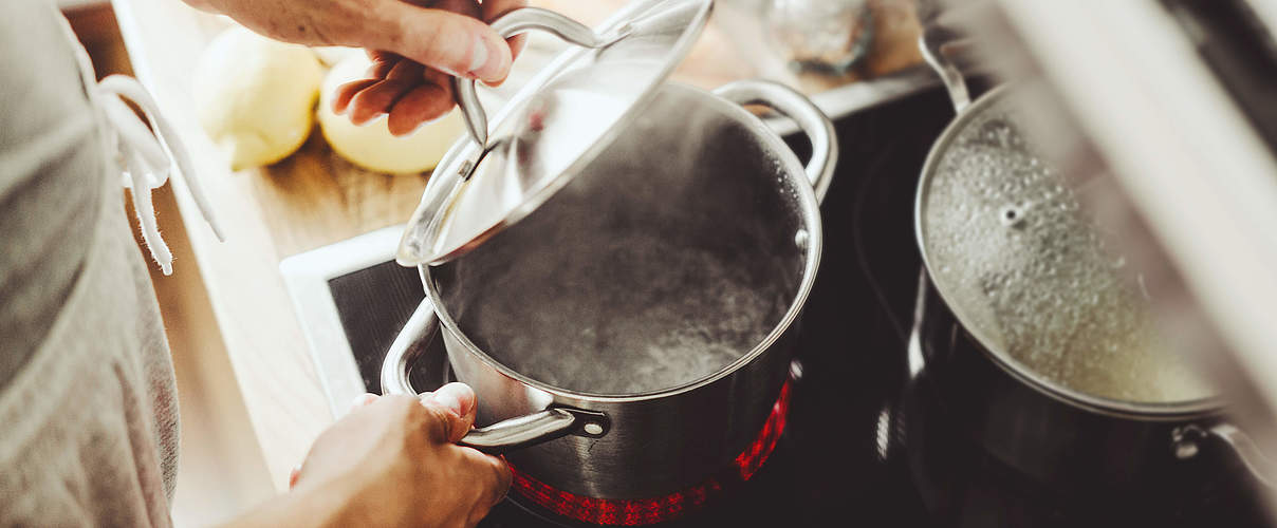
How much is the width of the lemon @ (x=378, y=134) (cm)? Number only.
6.6
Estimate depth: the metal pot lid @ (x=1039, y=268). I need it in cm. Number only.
61.1
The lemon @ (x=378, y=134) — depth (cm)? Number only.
69.8
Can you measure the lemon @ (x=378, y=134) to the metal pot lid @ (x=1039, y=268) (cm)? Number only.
39.8
